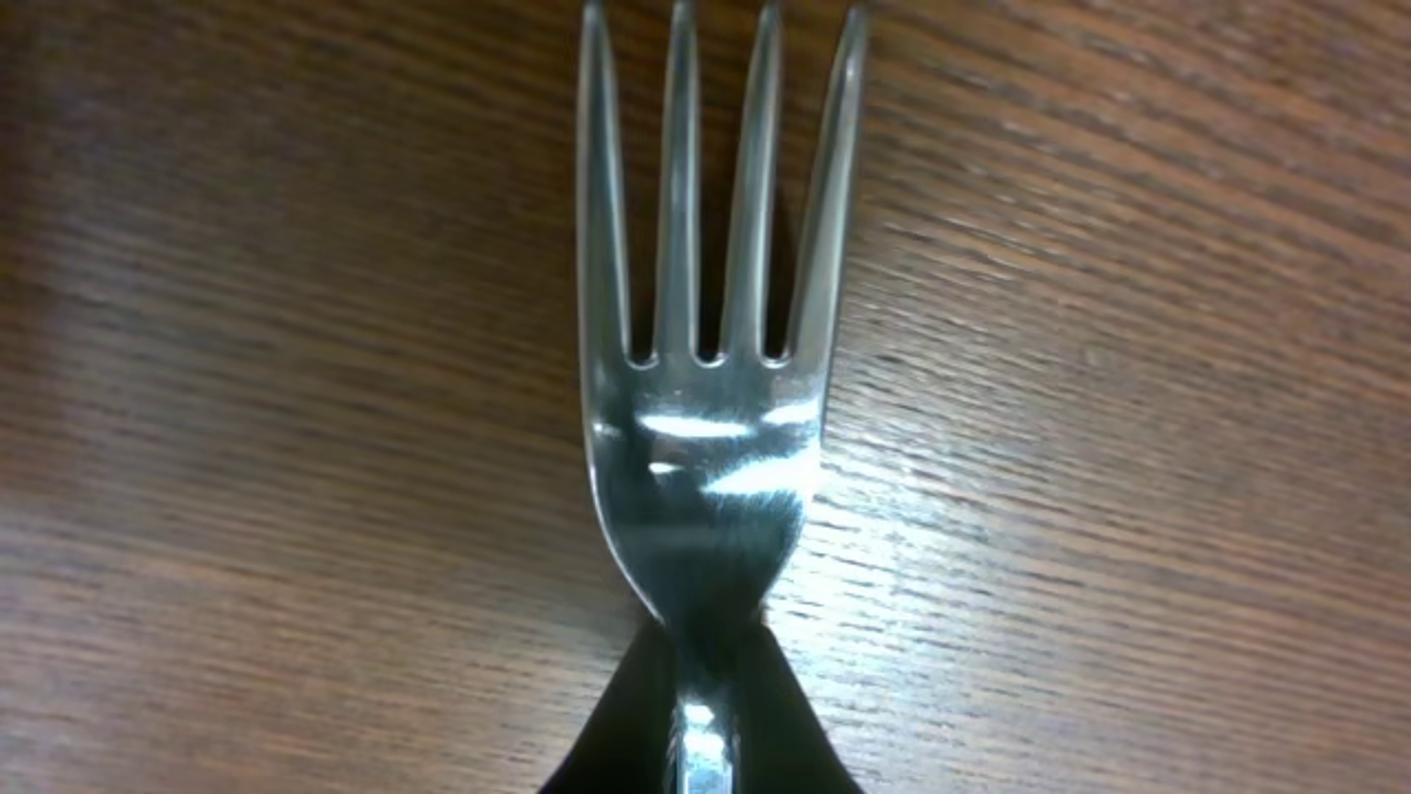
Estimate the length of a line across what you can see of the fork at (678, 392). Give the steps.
Real size ~ 2.7 cm
Opposite edges: (584, 385), (823, 404)
Apparent size = sqrt((823 - 584)**2 + (404 - 385)**2) = 240 px
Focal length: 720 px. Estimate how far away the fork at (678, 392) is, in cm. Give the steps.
Distance from the camera = focal length * real size / apparent size = 720 * 2.7 / 240 = 8.1 cm
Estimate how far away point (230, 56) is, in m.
0.065
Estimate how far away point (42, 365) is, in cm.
7.6
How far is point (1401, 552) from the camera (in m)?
0.099
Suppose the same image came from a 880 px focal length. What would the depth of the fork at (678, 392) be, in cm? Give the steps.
Distance from the camera = focal length * real size / apparent size = 880 * 2.7 / 240 = 9.9 cm
